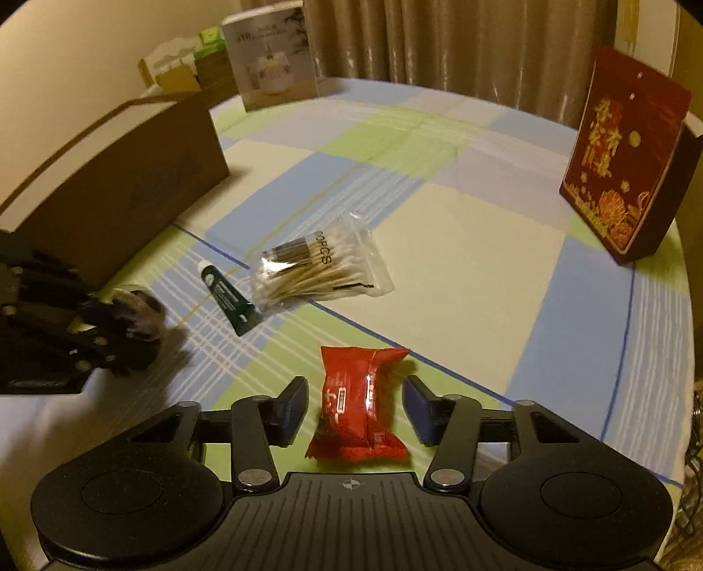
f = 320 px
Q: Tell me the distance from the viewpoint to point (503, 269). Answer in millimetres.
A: 231 mm or so.
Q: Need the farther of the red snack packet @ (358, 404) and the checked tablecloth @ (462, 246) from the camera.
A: That's the checked tablecloth.
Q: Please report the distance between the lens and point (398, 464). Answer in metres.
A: It's 0.160 m away.
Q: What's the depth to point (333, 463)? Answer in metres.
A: Roughly 0.163 m from the viewpoint.
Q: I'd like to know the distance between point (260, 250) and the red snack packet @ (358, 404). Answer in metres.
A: About 0.167 m apart.
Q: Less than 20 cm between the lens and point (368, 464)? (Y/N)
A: Y
